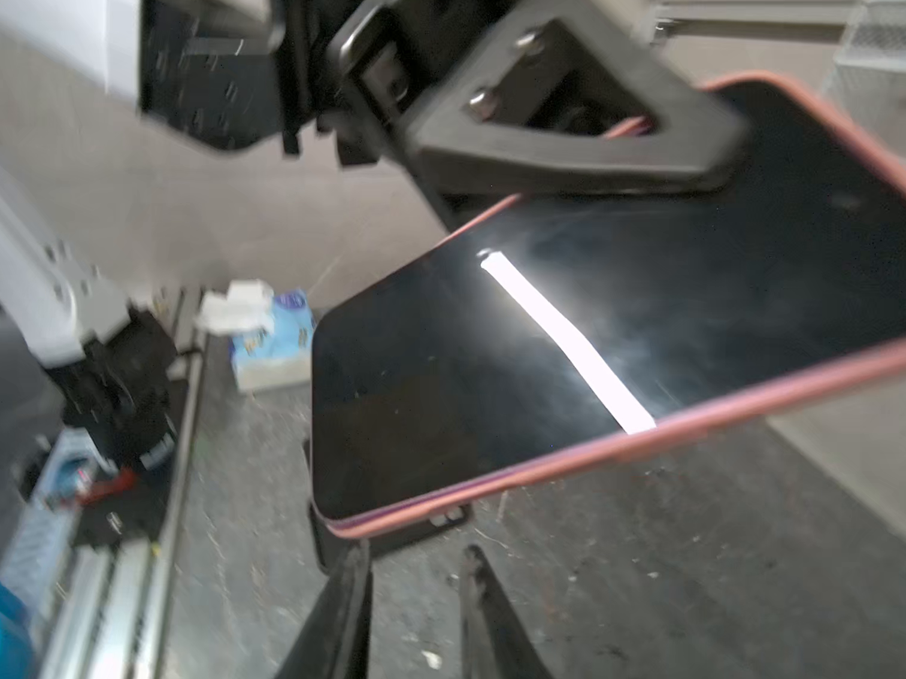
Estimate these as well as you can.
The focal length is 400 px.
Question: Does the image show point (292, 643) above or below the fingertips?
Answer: Point (292, 643) appears below the fingertips in the image.

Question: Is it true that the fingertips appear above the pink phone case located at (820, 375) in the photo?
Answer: No.

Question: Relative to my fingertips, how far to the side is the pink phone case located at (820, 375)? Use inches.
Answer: Around 2.8 in right.

